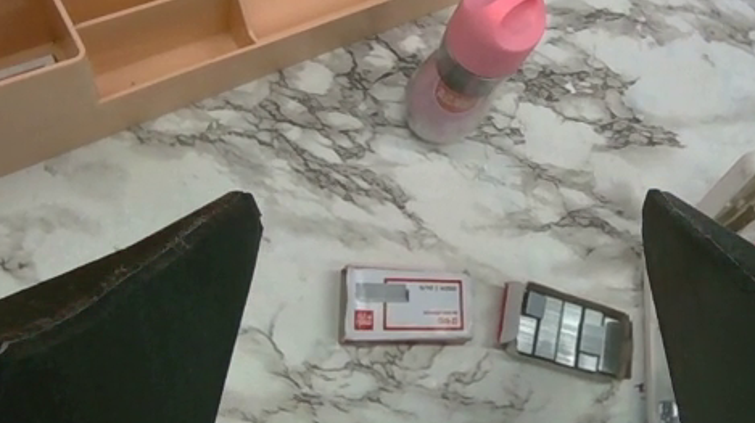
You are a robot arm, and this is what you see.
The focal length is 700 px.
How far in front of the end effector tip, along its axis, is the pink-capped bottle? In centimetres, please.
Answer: 15.4
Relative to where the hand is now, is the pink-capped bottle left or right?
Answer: right
